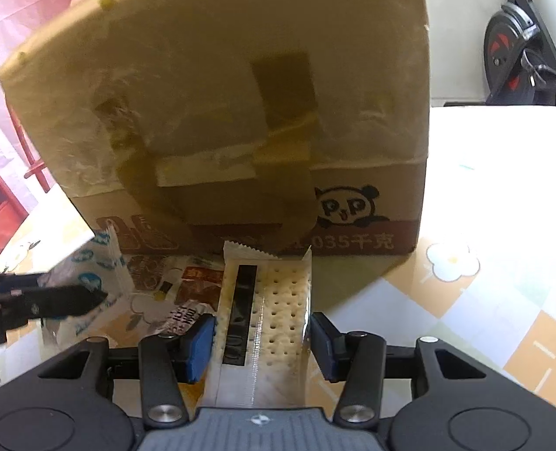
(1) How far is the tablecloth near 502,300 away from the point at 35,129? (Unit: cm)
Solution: 36.9
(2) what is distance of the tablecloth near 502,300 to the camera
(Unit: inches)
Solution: 7.1
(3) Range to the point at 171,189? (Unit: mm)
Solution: 218
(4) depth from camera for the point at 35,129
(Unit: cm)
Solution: 19.9
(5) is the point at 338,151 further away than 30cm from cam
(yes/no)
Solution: no
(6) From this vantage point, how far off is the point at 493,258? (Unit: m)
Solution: 0.204
